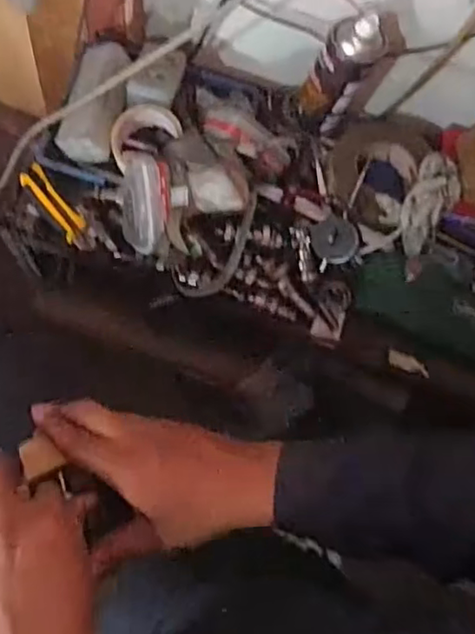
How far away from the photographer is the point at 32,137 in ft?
2.453

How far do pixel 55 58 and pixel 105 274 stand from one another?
0.387 metres

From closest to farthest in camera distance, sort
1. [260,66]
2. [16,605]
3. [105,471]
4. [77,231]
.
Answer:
[16,605]
[105,471]
[77,231]
[260,66]

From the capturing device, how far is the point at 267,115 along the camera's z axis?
32.95 inches

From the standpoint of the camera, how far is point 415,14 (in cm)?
69.7

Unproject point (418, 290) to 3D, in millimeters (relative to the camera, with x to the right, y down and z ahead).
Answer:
(216, -39, 788)

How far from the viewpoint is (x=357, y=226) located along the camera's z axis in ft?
2.508

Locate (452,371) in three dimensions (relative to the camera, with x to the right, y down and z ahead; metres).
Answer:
(0.251, 0.057, 0.797)

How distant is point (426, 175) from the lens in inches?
29.55

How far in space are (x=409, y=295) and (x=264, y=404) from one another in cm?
26.4

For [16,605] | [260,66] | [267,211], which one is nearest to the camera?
[16,605]

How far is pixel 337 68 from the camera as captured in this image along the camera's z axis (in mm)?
680

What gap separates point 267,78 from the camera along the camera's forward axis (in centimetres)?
86.7

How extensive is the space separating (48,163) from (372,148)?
0.429 m

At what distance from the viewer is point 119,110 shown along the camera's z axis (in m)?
0.740

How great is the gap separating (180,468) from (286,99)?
556 millimetres

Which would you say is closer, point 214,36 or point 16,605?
point 16,605

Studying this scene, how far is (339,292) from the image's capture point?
0.787m

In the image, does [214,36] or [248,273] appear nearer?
[248,273]

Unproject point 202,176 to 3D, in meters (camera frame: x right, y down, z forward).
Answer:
(-0.039, -0.156, 0.654)

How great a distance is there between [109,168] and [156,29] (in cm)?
24.8

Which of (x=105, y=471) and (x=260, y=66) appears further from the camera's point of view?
(x=260, y=66)

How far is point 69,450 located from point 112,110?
459mm
